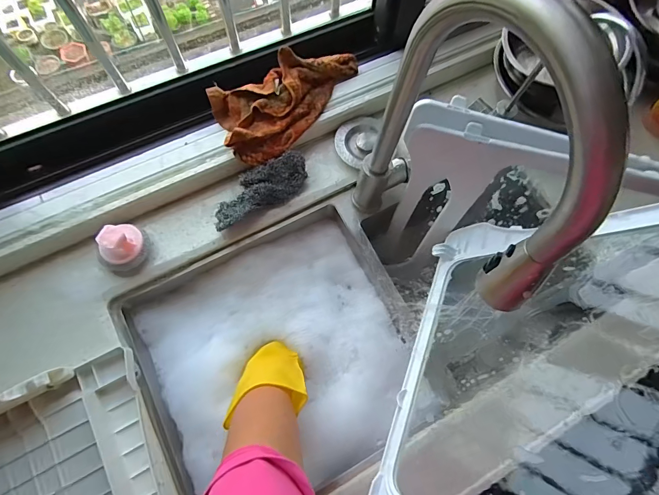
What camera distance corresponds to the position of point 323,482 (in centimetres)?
48.9

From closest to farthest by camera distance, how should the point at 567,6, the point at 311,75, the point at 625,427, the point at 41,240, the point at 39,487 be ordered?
the point at 567,6 < the point at 625,427 < the point at 39,487 < the point at 41,240 < the point at 311,75

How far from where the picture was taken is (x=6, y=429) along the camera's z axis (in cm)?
44.0

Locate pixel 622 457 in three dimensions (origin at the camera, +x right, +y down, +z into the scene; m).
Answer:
(0.215, 0.154, 0.259)

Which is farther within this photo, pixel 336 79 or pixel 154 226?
pixel 336 79

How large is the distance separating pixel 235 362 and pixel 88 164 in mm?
434

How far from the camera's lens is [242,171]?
56.4cm

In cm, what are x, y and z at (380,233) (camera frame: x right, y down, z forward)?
(9.7, -2.7, 66.8)

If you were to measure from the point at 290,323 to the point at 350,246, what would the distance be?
17.0 centimetres

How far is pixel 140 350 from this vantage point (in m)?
0.54

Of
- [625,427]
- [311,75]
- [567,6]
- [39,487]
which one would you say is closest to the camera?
[567,6]

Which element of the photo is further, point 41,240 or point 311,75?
point 311,75

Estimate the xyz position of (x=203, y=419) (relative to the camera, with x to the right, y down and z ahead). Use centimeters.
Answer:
(-18.4, 25.3, 51.7)

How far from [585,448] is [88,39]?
74.1 cm

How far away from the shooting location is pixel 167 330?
563 millimetres

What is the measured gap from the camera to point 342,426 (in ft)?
1.76

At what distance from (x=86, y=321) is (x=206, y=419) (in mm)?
226

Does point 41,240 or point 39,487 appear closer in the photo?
point 39,487

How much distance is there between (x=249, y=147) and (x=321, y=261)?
0.735 ft

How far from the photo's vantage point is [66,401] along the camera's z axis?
0.47 meters

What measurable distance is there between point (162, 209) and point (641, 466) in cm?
61.2

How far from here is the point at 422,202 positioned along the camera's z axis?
55.6 cm

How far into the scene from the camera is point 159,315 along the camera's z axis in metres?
0.57
